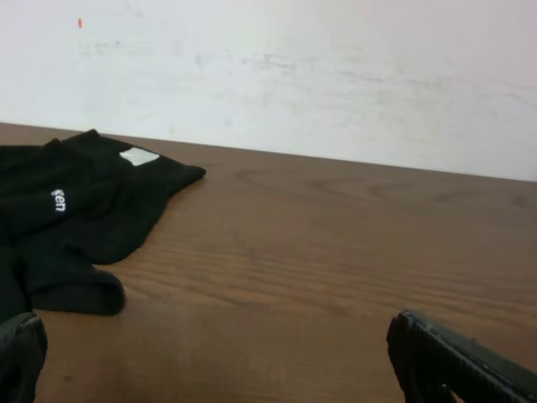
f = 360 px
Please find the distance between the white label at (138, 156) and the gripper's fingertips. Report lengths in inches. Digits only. 17.3
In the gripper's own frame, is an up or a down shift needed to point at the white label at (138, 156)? down
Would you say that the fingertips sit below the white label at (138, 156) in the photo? yes
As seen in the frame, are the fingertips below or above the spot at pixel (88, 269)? below
